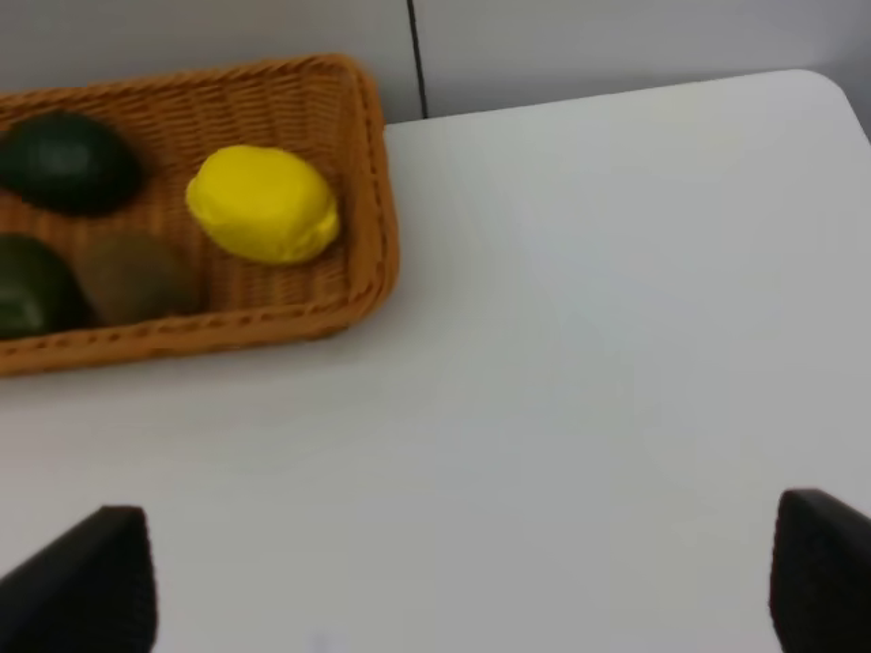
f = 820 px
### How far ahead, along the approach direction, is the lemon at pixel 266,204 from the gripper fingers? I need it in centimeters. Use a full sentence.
In the gripper's forward direction, the gap from the tips to the lemon at pixel 266,204 measures 33.6 centimeters.

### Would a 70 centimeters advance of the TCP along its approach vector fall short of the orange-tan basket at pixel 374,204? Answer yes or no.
No

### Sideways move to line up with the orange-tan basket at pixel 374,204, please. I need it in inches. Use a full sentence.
The lateral move that lines the hand up with the orange-tan basket at pixel 374,204 is 1.4 inches left.

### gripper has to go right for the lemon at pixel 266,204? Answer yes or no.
No

